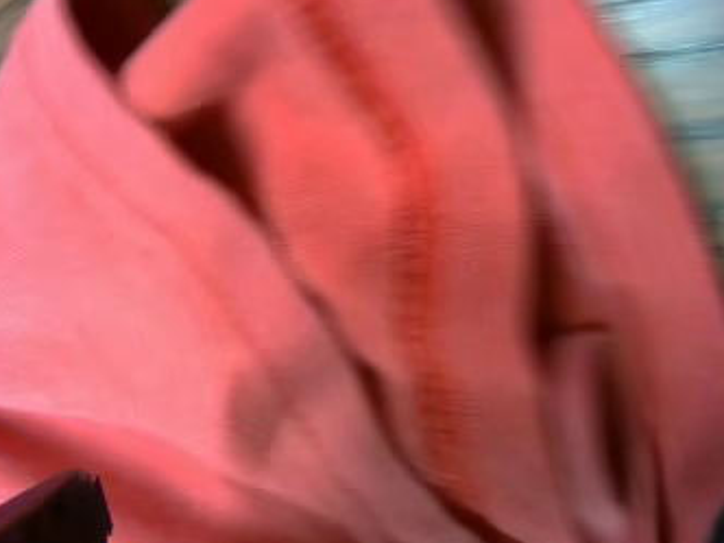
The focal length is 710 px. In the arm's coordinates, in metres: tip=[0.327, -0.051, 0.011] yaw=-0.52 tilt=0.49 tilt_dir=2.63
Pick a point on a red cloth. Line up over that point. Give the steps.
Red cloth: at (295, 278)
Where the gripper would land: (438, 461)
Gap right in the image ~ -0.024 m
Gap up in the image ~ 0.024 m
Image right, in the arm's axes = (cos(yaw), sin(yaw)) = (cos(-0.52), sin(-0.52)) = (0.868, -0.497)
Image up, in the arm's axes = (-sin(yaw), cos(yaw)) = (0.497, 0.868)
Move = gap right * image right + gap up * image up = -0.024 * (0.868, -0.497) + 0.024 * (0.497, 0.868) = (-0.009, 0.033) m
Goal = tip + move = (0.327, -0.051) + (-0.009, 0.033) = (0.318, -0.018) m
Length of the move = sqrt((-0.009)**2 + 0.033**2) = 0.034 m
Lined up before moving (within 0.02 m)? 0.034 >= 0.02, so no
